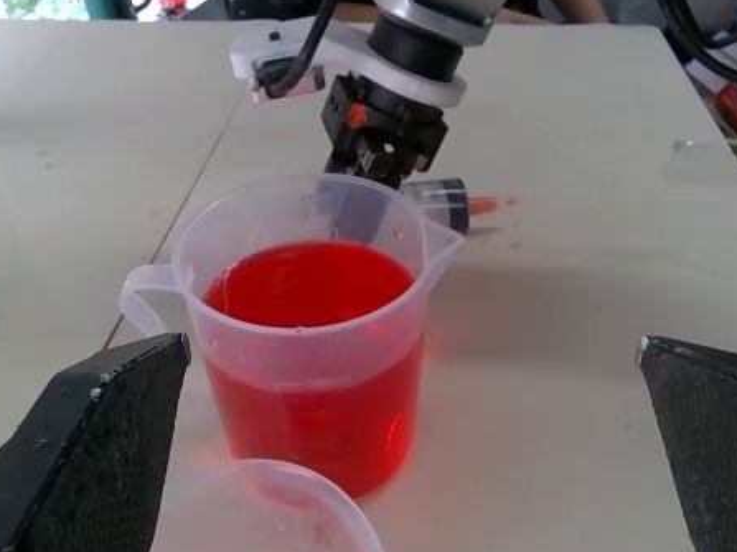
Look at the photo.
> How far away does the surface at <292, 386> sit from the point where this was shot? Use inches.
roughly 8.6 inches
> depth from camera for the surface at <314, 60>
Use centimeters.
roughly 30.8 centimeters
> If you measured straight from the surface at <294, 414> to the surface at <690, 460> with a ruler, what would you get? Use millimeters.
roughly 159 millimeters
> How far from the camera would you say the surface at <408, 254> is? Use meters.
roughly 0.257 meters
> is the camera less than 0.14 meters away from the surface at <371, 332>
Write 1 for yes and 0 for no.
0
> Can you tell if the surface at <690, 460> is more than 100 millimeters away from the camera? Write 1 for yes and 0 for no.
0
